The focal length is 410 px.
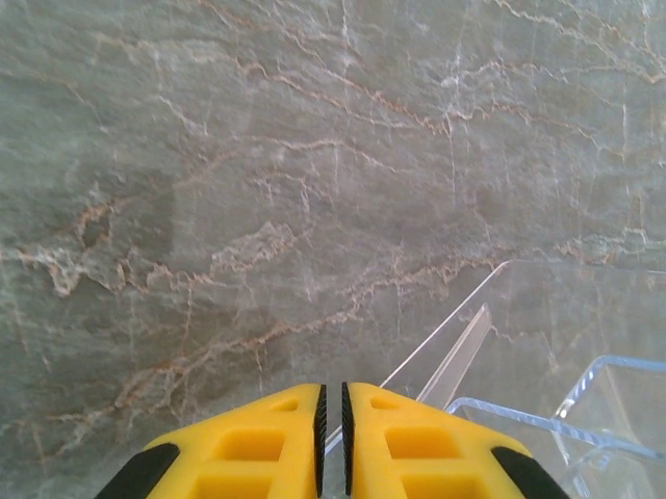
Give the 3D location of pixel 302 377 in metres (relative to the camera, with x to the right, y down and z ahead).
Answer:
(-0.007, 0.033, 0.107)

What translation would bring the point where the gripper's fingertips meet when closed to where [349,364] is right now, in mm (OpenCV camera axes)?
(5, -3, 20)

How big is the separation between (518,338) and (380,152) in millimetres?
86

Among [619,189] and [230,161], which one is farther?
[619,189]

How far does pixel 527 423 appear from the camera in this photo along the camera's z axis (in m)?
0.15

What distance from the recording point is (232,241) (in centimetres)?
9.6

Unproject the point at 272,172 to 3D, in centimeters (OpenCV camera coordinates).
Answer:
(-1.4, -1.9, 9.9)

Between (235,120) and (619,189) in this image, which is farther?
(619,189)

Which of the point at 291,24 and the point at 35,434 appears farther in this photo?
the point at 291,24

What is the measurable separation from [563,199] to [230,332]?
0.438ft

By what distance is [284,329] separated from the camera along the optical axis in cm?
10.3

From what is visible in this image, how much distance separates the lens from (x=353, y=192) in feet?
0.36

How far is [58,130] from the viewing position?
0.257 feet

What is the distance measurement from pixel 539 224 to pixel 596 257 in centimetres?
4.1

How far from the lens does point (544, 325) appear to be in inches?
6.02

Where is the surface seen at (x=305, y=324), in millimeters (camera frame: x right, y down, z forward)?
(-6, 19, 106)

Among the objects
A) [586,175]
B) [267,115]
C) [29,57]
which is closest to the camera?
[29,57]

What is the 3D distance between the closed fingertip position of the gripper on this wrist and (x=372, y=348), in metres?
0.03

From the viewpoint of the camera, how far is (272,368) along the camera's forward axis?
0.10 metres

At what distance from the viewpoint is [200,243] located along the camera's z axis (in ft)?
0.30

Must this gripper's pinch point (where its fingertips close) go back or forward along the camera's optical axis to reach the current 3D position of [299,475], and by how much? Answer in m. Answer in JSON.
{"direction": "back", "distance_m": 0.038}

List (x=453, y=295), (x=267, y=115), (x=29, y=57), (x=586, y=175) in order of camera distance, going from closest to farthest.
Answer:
(x=29, y=57), (x=267, y=115), (x=453, y=295), (x=586, y=175)

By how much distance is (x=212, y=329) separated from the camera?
3.73 inches

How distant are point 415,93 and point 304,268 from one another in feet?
0.20

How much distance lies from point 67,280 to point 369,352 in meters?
0.08

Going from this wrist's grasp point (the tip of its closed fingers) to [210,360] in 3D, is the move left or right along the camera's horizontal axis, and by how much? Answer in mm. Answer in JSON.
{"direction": "left", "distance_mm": 28}
